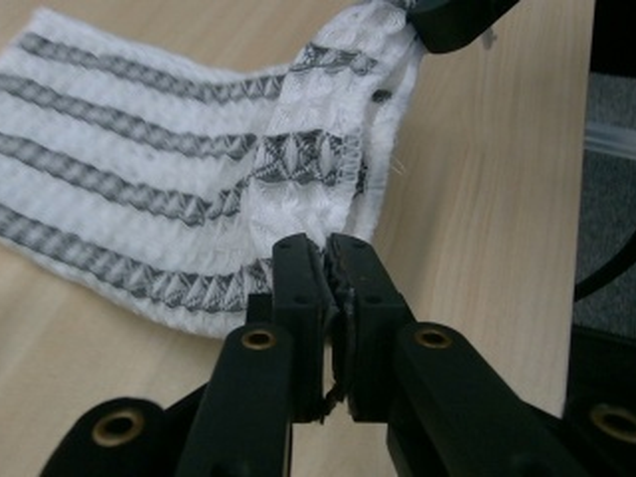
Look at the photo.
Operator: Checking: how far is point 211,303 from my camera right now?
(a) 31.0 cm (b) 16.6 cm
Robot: (b) 16.6 cm
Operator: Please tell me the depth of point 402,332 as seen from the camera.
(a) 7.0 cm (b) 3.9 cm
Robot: (a) 7.0 cm
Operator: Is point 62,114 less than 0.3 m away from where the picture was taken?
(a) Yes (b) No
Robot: (a) Yes
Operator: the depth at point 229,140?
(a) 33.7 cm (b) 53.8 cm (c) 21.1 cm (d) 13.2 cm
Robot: (c) 21.1 cm
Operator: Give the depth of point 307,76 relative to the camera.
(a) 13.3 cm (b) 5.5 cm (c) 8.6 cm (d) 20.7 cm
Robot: (a) 13.3 cm
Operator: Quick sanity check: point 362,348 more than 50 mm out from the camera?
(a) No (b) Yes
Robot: (b) Yes
